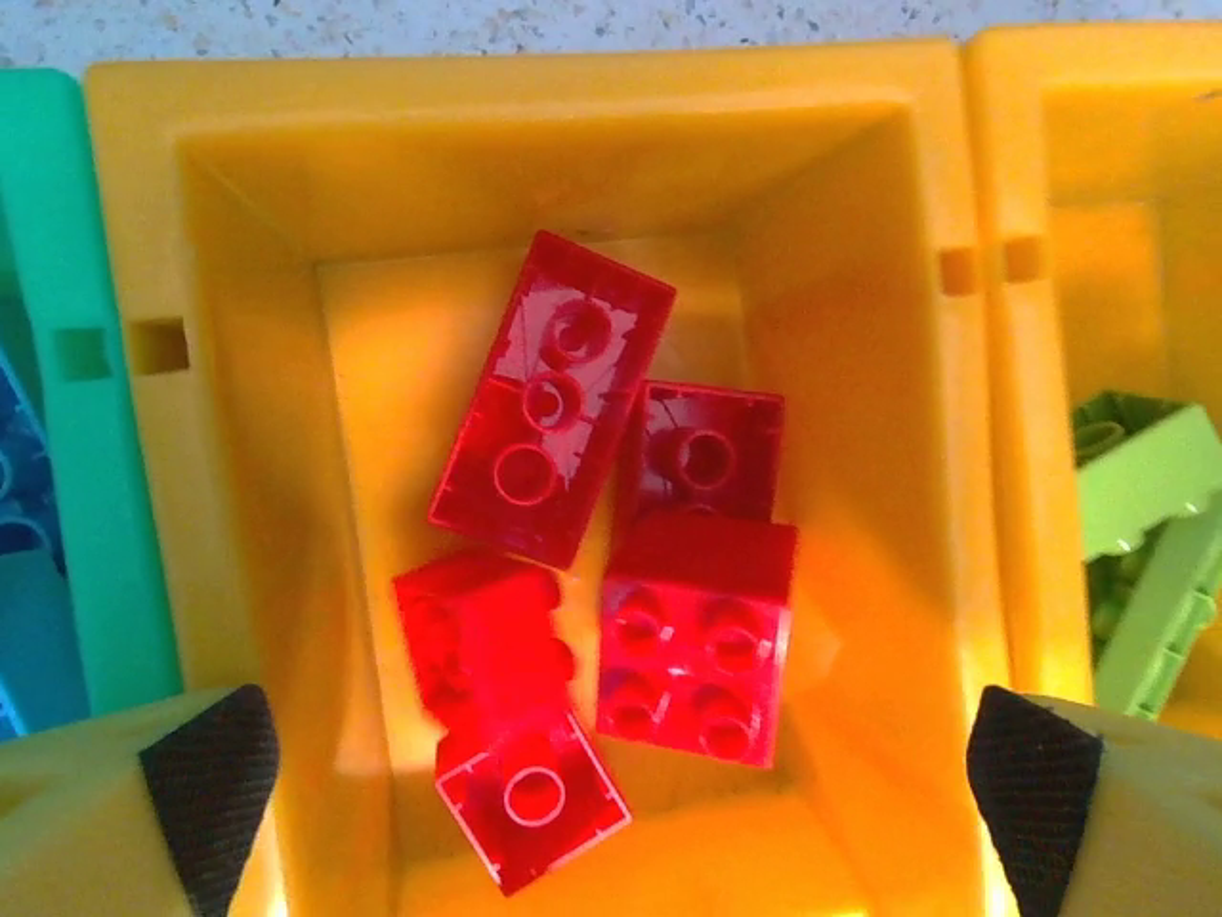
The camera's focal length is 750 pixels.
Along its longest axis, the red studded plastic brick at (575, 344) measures 6.0 cm.
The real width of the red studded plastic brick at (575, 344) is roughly 3.0 cm.
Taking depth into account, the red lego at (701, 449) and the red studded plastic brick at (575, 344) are 3.6 cm apart.
